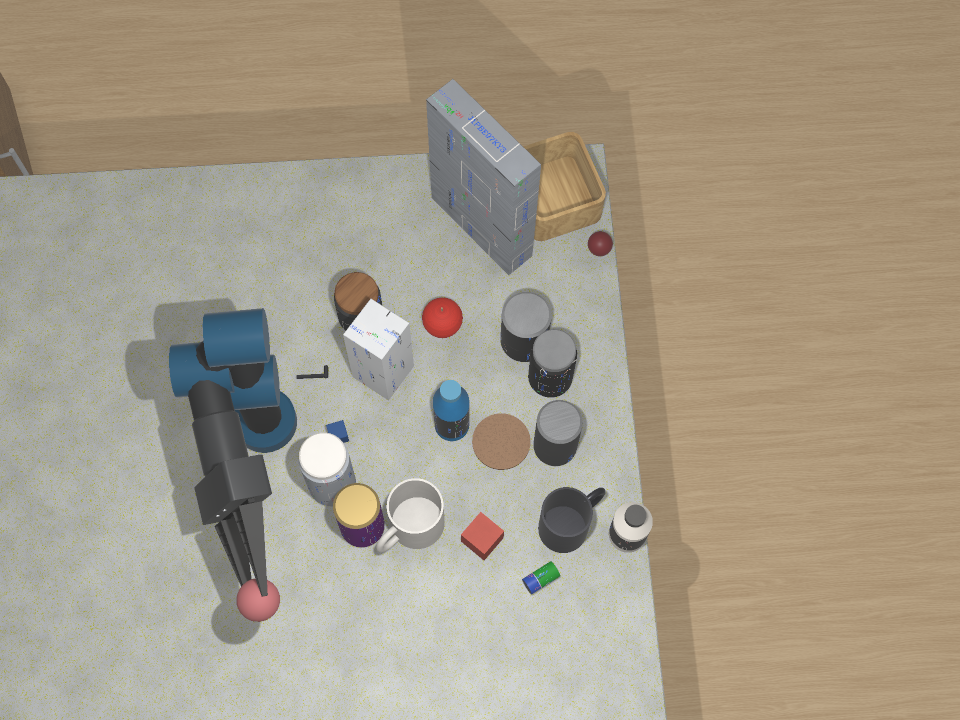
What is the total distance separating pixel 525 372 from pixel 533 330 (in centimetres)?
11.3

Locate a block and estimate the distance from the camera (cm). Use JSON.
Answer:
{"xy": [482, 536], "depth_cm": 203.9}

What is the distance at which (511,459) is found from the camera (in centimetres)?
212.2

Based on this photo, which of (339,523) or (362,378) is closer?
(339,523)

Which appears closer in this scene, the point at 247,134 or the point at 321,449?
the point at 321,449

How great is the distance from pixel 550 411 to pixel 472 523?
7.81 inches

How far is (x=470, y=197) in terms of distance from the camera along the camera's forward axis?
6.974 ft

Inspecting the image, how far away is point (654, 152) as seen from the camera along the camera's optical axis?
3345 mm

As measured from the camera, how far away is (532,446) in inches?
83.98

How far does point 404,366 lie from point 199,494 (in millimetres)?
376

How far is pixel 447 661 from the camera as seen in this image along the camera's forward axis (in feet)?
6.627

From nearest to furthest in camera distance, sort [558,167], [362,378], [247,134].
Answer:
1. [362,378]
2. [558,167]
3. [247,134]

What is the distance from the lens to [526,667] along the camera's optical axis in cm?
201.8

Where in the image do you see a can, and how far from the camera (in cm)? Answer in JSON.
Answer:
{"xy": [523, 324], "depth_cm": 208.4}

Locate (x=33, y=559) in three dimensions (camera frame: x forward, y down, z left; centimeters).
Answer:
(206.8, 29.2, 65.3)

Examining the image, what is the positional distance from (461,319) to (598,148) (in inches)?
15.33

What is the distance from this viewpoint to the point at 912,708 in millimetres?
2897

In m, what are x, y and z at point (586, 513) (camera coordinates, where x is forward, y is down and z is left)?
(2.047, 0.222, -0.154)

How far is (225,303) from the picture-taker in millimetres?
2212
